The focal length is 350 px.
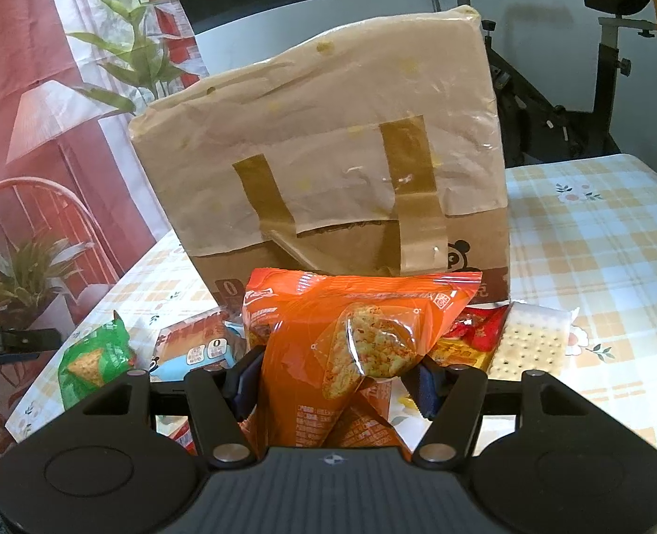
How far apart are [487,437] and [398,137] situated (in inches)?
7.51

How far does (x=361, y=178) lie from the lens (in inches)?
8.93

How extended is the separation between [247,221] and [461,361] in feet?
0.633

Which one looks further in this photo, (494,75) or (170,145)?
(494,75)

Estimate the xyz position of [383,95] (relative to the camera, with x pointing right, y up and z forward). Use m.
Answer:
(0.033, 0.102, 0.190)

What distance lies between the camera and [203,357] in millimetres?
261

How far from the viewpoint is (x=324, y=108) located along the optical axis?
20.4 cm

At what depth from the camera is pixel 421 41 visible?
0.538 feet

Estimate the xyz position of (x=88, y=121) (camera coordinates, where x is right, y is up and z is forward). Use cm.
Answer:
(-49.1, 29.5, 54.8)

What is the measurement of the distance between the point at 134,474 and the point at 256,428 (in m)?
0.068

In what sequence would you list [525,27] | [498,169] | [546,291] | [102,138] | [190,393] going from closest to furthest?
[190,393]
[498,169]
[546,291]
[102,138]
[525,27]

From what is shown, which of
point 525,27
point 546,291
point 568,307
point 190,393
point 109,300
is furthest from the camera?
point 525,27

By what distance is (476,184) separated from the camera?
0.208 meters

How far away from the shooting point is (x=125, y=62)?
0.603m

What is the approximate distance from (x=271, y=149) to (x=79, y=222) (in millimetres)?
546

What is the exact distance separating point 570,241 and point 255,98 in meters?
0.308

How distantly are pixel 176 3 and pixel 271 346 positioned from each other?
1.028 meters

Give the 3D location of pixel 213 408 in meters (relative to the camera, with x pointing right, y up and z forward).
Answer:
(-0.026, -0.032, 0.072)

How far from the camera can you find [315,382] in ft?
0.349

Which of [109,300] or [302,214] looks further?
[109,300]

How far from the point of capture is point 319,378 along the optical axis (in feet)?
0.350

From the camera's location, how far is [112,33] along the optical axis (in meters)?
0.553

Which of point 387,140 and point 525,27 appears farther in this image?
point 525,27
